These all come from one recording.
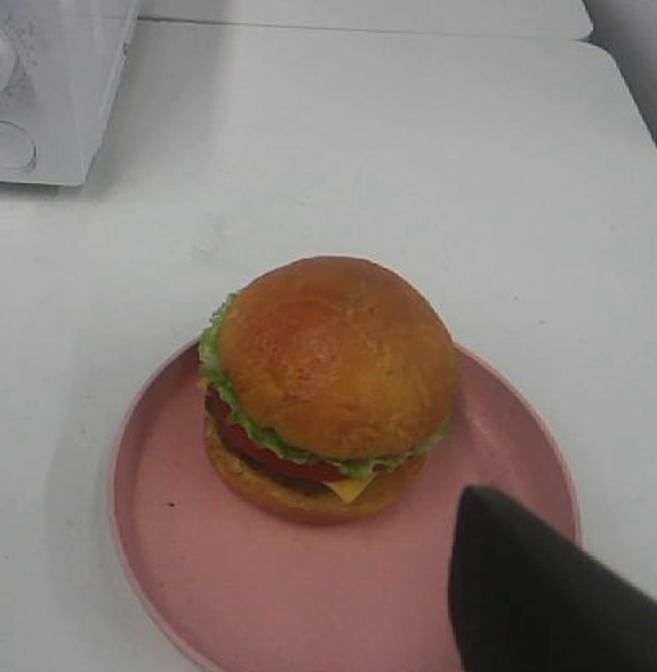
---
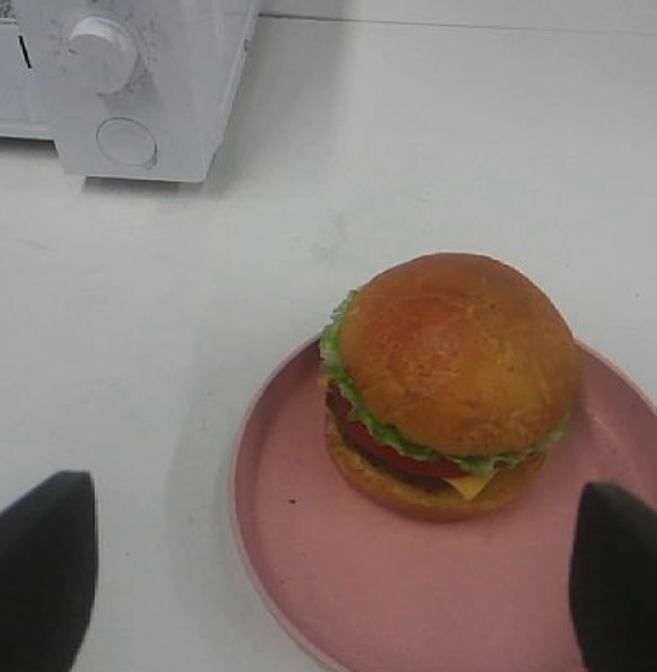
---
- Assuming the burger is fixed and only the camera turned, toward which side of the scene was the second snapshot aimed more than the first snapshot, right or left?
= left
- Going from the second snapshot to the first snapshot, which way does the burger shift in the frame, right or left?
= left
